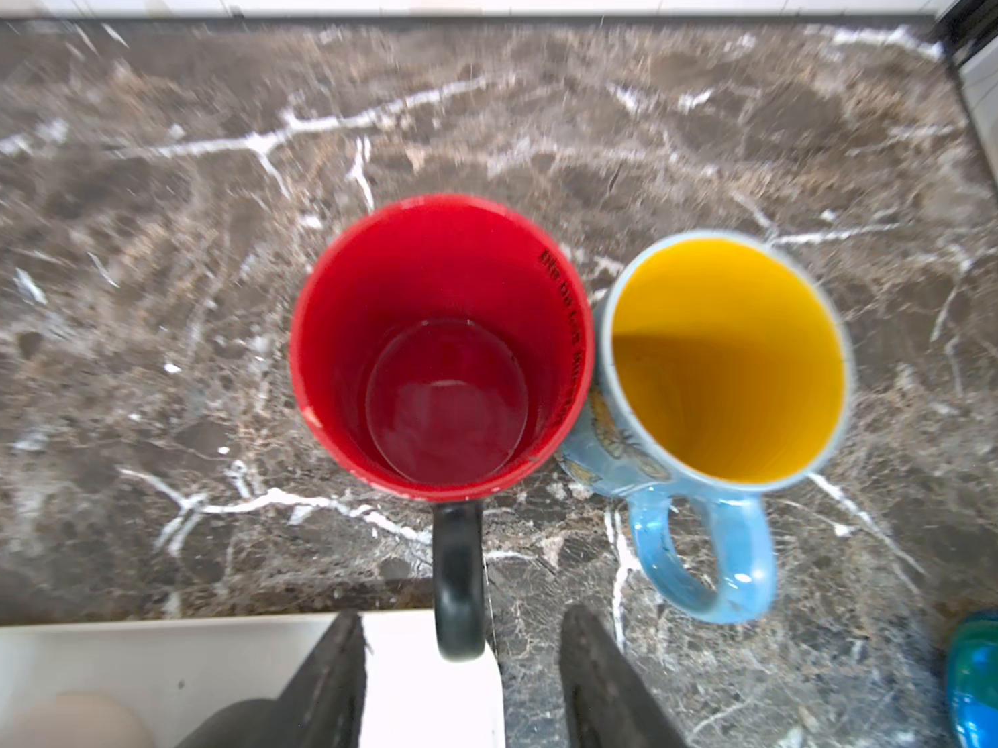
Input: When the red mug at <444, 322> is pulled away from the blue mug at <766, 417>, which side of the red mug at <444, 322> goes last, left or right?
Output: Right.
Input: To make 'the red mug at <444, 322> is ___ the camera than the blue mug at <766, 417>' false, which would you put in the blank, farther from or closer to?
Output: Closer to.
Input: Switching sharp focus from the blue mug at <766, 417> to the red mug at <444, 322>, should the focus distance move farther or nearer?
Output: Farther.
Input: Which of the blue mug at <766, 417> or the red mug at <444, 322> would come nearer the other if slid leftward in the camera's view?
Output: The blue mug.
